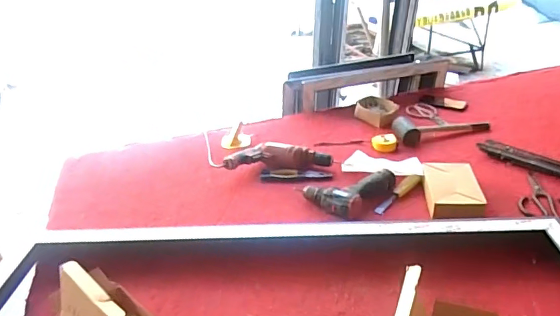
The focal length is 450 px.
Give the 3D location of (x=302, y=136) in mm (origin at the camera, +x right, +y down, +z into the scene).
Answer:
(72, -69, 1453)

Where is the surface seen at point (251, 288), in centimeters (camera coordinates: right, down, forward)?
(-5.5, 25.3, 88.6)

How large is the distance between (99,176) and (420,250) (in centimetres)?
90.5

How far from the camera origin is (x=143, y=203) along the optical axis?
3.824 ft

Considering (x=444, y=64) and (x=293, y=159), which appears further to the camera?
(x=444, y=64)

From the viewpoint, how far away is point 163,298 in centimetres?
86.6

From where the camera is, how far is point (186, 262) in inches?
36.88

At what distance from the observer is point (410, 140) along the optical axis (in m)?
1.337

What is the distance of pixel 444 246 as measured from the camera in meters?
0.873

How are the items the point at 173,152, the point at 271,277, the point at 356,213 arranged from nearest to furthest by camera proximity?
the point at 271,277 < the point at 356,213 < the point at 173,152

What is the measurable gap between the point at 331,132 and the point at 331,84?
8.93 inches

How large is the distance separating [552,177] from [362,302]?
66.0 centimetres

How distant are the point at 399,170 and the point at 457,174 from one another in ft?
0.460

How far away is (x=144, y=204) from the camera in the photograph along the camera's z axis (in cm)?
116.0

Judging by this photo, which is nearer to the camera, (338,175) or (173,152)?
(338,175)

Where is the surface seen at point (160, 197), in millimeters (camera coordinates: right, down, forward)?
(-314, 102, 1190)

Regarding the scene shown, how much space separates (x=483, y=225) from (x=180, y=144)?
0.913 m

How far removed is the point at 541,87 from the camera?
1.671 metres

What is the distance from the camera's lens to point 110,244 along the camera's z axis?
951 millimetres

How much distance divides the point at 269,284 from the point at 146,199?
0.462 meters

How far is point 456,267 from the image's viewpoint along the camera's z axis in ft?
2.778

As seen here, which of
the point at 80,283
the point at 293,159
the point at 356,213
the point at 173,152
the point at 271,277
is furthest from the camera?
the point at 173,152

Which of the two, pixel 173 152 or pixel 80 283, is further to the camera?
pixel 173 152
